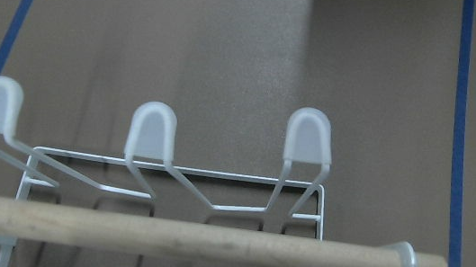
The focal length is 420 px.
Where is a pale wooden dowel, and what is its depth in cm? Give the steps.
Pixel: (26, 220)
Edge pixels: (178, 257), (183, 222)
Apparent span = √((183 - 178)² + (257 - 222)²) = 35 px
Real span ≈ 1.3 cm
Depth = focal length · real span / apparent span = 420 · 1.3 / 35 = 15.6 cm
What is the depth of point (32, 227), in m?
0.147
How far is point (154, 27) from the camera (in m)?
0.374
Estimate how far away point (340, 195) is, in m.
0.337
